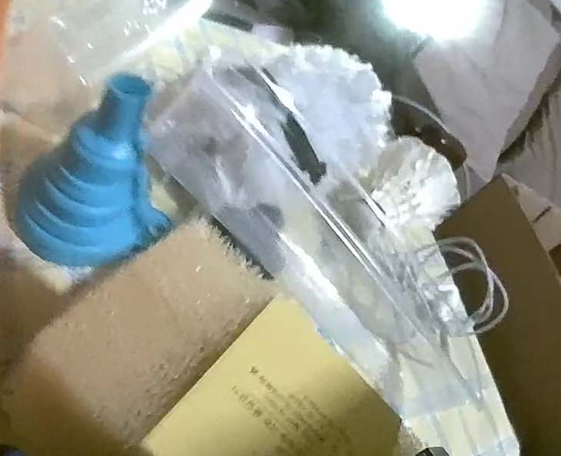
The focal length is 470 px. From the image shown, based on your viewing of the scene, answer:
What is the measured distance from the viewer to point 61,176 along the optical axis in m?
0.160

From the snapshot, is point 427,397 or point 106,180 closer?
point 106,180

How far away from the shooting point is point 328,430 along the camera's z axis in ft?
0.334

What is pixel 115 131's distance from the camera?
15.8 cm

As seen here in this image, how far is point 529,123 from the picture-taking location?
4.165 feet

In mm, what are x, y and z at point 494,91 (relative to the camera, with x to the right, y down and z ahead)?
(527, -353, 1045)

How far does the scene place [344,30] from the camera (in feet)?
2.530

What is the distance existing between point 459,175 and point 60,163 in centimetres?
60.0

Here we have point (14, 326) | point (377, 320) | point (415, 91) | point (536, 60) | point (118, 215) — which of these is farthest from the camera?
point (536, 60)

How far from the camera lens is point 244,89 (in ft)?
0.733

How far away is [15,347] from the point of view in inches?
5.52

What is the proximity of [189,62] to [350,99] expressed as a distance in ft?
0.375

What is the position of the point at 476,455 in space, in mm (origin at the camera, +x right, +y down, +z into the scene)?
(122, 129, 241)

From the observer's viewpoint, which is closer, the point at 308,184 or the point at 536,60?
the point at 308,184

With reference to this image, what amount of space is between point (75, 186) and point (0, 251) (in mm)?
40

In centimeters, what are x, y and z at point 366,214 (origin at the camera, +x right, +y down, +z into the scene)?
(5.1, -0.9, 27.8)

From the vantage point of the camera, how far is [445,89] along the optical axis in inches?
38.07

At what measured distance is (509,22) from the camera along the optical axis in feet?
3.205

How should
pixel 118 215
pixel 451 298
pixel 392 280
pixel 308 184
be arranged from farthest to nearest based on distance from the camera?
pixel 451 298
pixel 392 280
pixel 308 184
pixel 118 215

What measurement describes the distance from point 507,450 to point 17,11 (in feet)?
1.421

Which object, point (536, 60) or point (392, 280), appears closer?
point (392, 280)

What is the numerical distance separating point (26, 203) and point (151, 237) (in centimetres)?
5.7

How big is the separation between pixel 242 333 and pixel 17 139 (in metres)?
0.161
